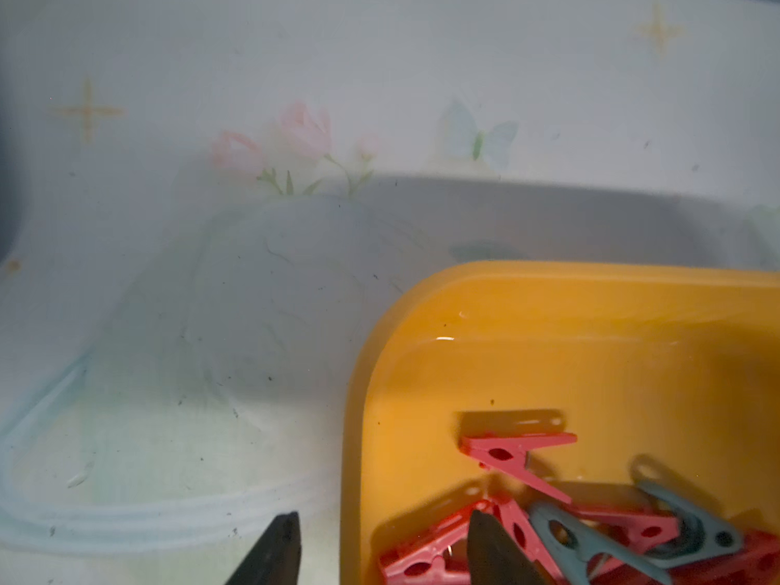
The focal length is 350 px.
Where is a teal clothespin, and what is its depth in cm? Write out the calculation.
Location: (707, 537)
Edge pixels: (661, 567), (695, 505)
Apparent span = √((695 − 661)² + (567 − 505)²) = 71 px
Actual span ≈ 3.5 cm
Depth = focal length × actual span / apparent span = 350 × 3.5 / 71 = 17.3 cm
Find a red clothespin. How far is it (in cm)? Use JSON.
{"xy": [500, 453], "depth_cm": 16.9}
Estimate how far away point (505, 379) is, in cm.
17.8
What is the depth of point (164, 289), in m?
0.16
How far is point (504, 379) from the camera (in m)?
0.18
